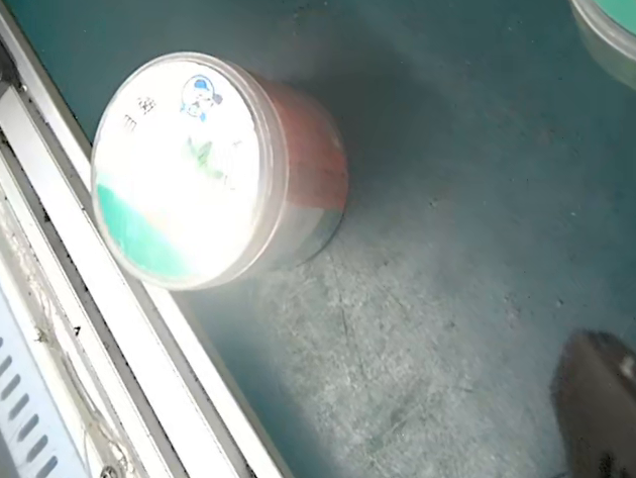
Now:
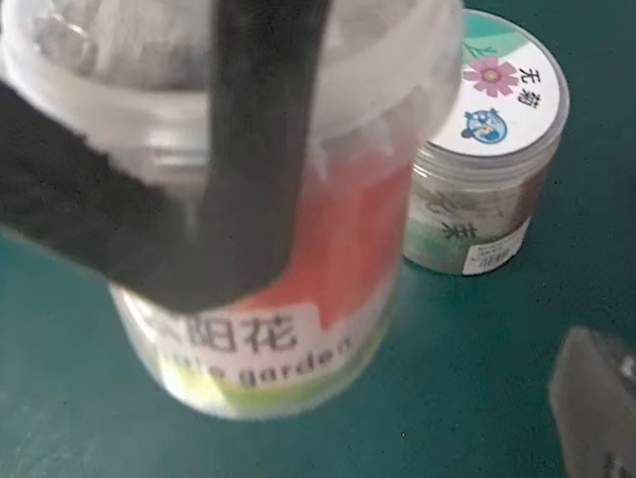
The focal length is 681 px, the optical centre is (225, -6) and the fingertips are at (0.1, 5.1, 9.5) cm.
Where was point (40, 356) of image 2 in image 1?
[96, 33]
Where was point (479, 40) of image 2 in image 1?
out of view
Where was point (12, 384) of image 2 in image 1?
[91, 62]
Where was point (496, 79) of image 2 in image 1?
out of view
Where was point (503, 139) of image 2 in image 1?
out of view
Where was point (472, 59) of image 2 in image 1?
out of view
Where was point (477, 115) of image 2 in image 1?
out of view
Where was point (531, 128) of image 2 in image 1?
out of view
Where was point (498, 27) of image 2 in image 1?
out of view
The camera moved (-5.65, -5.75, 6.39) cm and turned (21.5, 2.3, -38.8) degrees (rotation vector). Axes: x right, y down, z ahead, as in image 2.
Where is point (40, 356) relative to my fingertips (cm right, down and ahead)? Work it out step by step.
Same point in image 1: (96, 33)
Lens distortion: small, but non-square pixels can throw off triangulation
Depth ≈ 32.2 cm
Right of the camera ≈ -8.8 cm
Down from the camera ≈ 16.0 cm
Offset = (right, down, depth) - fingertips = (-8.8, 16.0, 32.2) - (0.1, 5.1, 9.5) = (-8.9, 10.9, 22.7) cm
Is that point where the fingertips would close? no
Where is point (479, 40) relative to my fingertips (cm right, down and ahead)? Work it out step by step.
Same point in image 1: out of view, so can't triangulate
Depth ≈ 32.0 cm
Right of the camera = (x - centre x) × depth / focal length = (479 - 225) × 32.0 / 681 = 11.9 cm
Down from the camera = (y - centre y) × depth / focal length = (40 - (-6)) × 32.0 / 681 = 2.2 cm
Offset = (right, down, depth) - fingertips = (11.9, 2.2, 32.0) - (0.1, 5.1, 9.5) = (11.8, -2.9, 22.5) cm
Is that point where the fingertips would close? no
